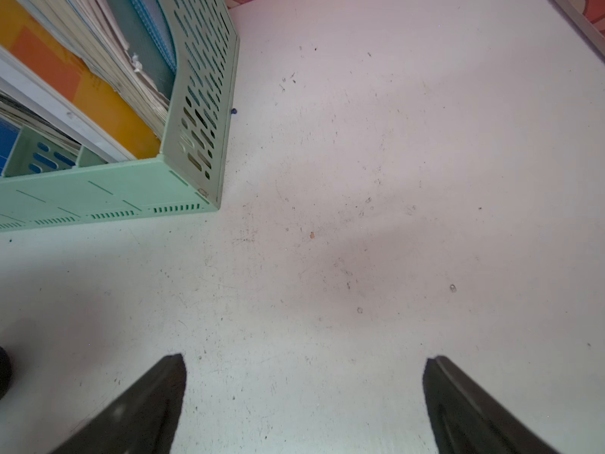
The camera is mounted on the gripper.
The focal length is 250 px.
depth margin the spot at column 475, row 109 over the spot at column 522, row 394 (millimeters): 82
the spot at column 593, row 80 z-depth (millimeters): 240
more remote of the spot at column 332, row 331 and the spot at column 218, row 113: spot at column 218, row 113
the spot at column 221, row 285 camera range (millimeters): 251
